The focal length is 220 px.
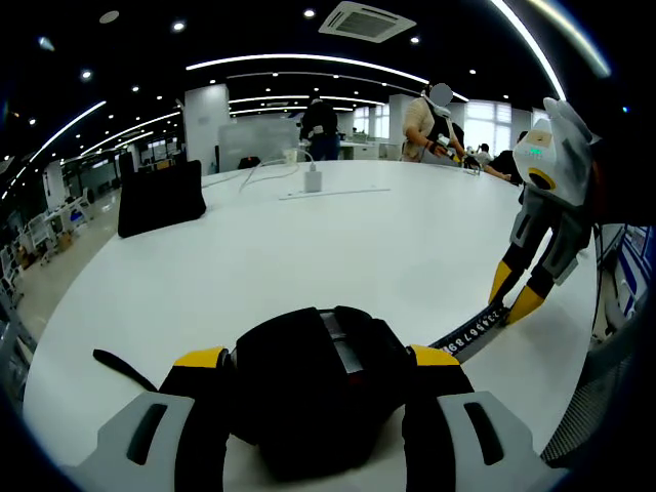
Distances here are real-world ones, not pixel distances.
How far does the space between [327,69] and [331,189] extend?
5.029 meters

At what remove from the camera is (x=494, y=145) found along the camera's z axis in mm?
3620

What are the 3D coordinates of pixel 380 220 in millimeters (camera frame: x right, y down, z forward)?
(106, -50, 379)

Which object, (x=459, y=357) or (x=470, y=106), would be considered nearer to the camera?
(x=459, y=357)

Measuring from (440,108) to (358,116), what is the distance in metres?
4.786

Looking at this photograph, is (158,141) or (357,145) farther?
(158,141)

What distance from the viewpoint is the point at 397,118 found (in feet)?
16.709

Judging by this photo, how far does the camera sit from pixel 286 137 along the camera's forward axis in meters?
1.085

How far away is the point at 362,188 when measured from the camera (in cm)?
57.9

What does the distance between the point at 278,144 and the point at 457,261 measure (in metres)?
1.102

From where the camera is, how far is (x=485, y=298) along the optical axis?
192 mm

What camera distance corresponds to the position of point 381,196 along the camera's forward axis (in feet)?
1.692

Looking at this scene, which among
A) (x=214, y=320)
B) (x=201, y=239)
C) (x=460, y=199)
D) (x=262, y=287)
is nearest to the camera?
(x=214, y=320)

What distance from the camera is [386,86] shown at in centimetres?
475.0

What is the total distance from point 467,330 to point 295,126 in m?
1.238

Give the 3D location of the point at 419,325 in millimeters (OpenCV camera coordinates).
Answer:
(89, 69, 174)

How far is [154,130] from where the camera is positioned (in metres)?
3.848
